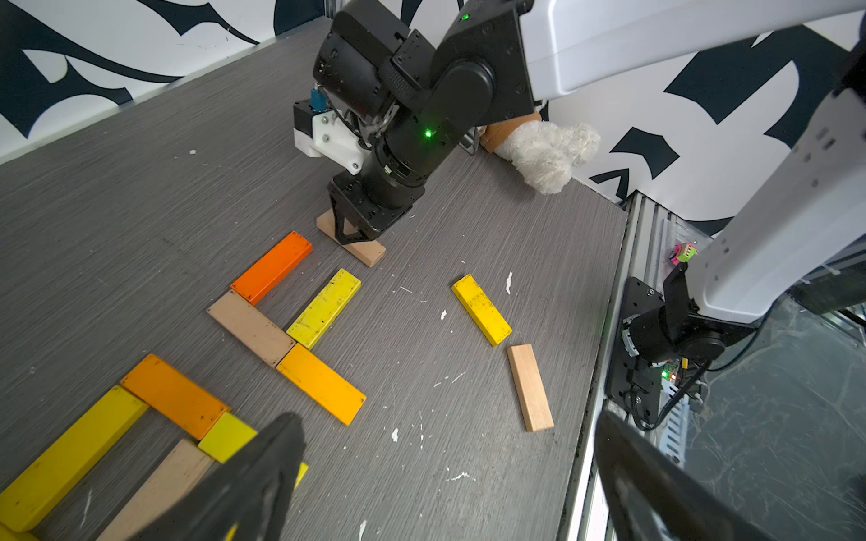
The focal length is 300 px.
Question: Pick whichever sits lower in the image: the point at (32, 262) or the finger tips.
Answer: In the image, the finger tips appear lower than the point at (32, 262).

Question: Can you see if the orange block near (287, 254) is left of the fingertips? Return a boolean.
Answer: True

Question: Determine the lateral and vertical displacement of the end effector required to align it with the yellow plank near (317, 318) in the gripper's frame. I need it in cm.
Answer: Shift 13.6 cm to the left and 11.6 cm down.

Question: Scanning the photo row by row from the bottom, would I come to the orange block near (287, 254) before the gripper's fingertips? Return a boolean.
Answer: False.

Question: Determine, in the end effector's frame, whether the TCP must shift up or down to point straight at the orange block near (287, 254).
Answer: The gripper should go down.

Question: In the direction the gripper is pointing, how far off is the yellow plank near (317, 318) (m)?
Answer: Approx. 0.208 m.

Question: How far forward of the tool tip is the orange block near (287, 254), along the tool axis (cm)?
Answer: Close to 26.1 cm.

